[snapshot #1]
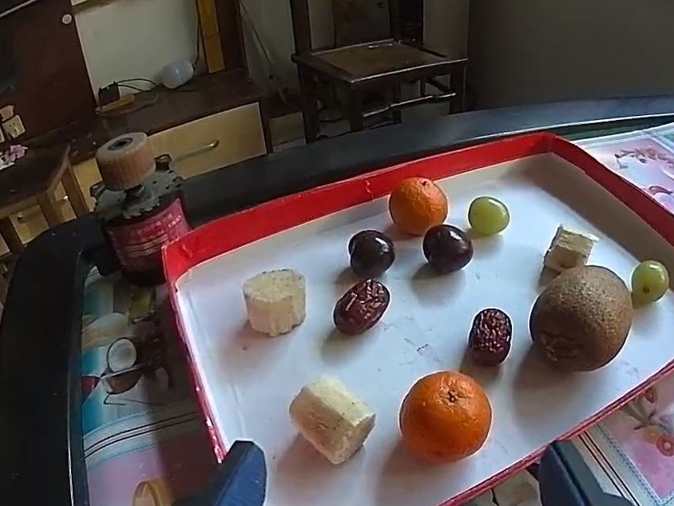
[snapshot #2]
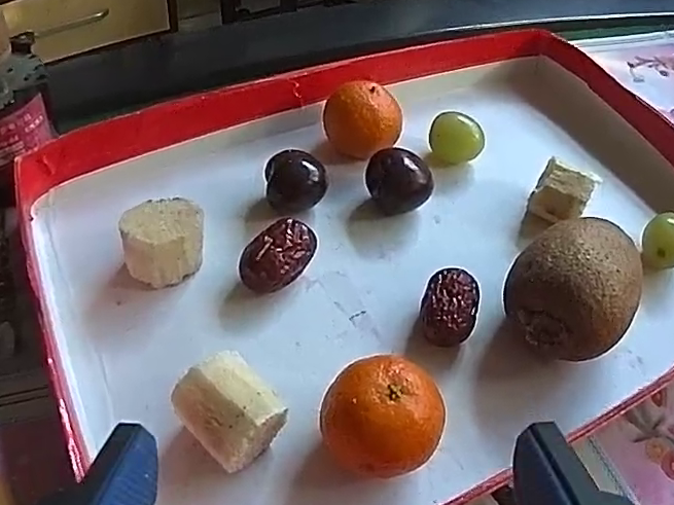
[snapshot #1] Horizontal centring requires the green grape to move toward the left.
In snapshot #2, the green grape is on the right.
